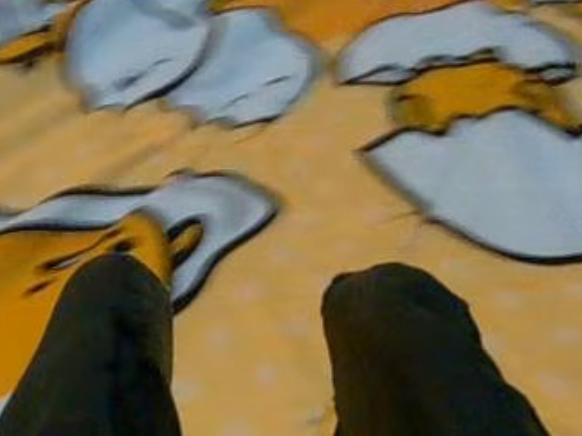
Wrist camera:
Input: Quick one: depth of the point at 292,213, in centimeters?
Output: Estimated at 34.3 centimeters.
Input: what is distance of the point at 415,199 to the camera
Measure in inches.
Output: It's about 13.9 inches away.
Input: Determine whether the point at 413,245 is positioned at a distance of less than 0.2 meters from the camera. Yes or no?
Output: no
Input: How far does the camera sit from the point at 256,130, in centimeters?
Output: Maybe 40.1 centimeters.
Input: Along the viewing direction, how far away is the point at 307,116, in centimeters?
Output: 41.2 centimeters, roughly.
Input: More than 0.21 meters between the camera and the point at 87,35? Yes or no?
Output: yes
